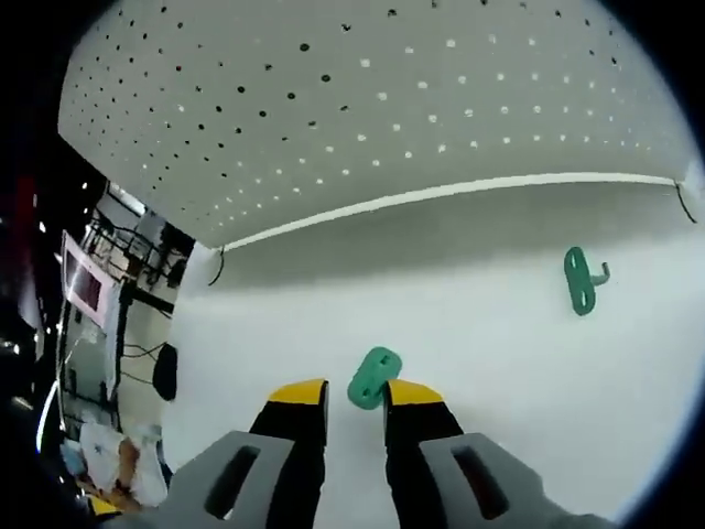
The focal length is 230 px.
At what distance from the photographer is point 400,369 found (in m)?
0.142

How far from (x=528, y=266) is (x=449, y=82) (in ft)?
0.423

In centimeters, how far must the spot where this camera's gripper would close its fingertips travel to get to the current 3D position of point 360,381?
2.5

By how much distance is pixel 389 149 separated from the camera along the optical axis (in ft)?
0.494

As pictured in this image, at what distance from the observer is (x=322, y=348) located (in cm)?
17.6

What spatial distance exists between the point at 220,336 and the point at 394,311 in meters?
0.217

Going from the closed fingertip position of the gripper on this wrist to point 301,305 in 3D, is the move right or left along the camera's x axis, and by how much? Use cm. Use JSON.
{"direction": "left", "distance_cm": 6.0}

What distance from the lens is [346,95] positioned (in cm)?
11.3

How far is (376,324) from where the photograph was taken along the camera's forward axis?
6.48 inches

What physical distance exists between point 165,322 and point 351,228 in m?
3.186

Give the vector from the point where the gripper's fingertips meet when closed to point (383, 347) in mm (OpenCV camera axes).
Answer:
(7, -5, 21)

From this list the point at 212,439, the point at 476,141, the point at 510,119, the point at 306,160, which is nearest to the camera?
the point at 510,119

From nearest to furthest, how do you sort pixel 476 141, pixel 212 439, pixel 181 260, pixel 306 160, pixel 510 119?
pixel 510 119, pixel 476 141, pixel 306 160, pixel 212 439, pixel 181 260

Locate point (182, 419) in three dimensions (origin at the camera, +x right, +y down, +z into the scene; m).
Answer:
(-0.269, 0.228, 0.229)

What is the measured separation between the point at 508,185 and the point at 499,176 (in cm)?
1.3

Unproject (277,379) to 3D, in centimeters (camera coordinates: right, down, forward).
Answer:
(-7.0, 9.5, 18.3)

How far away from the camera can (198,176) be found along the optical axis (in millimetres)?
177

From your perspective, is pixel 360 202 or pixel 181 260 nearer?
pixel 360 202

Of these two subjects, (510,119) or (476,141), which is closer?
(510,119)

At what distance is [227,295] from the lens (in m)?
0.268

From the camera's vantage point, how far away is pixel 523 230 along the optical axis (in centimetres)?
13.8

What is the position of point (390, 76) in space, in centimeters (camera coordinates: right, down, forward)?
(2.0, -11.3, 9.8)

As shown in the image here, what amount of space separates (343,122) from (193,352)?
1.126 feet

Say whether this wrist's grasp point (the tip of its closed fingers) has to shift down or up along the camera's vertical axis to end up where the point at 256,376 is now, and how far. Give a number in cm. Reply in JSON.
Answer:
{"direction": "down", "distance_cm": 4.6}

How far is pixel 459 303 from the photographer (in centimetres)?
14.3

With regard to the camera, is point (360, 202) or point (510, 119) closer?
point (510, 119)

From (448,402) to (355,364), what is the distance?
7.1 cm
